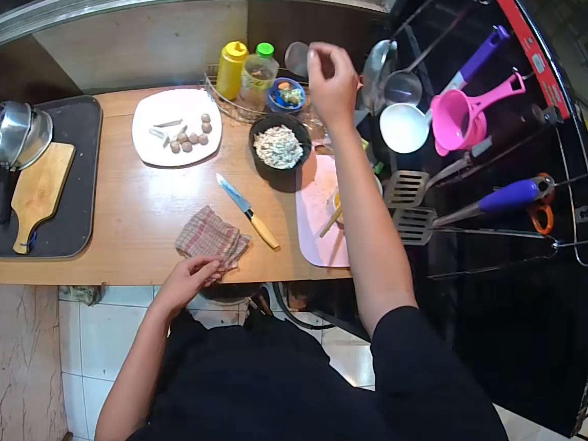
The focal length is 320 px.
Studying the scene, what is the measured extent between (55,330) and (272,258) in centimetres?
120.4

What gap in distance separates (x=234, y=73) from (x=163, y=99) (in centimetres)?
21.2

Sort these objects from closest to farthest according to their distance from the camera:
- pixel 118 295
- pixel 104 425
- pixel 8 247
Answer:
pixel 104 425
pixel 8 247
pixel 118 295

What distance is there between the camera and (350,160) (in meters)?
0.41

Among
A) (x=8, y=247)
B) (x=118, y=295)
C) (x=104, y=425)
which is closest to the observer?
(x=104, y=425)

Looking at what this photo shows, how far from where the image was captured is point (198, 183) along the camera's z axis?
2.375 feet

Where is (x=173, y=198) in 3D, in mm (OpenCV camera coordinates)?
(-281, -54, 701)

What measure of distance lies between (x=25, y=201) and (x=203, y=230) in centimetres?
47.2

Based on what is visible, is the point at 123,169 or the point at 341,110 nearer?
the point at 341,110

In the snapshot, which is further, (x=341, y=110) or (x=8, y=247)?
(x=8, y=247)

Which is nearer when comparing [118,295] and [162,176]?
[162,176]

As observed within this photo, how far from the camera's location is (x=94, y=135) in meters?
0.67

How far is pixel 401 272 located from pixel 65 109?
2.903 feet

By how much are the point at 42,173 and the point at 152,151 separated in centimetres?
29.6

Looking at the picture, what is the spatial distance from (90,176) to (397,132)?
2.260 feet

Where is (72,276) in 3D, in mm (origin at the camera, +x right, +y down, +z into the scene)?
(-513, 129, 597)

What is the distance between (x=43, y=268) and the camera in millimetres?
574

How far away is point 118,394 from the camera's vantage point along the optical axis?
336mm

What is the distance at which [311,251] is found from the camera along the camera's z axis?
0.75 m

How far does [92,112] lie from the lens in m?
0.68

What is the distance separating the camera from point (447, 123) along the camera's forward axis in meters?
0.43

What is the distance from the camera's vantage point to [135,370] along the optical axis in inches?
14.30

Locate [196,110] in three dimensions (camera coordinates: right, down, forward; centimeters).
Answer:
(-23.6, -28.7, 74.4)
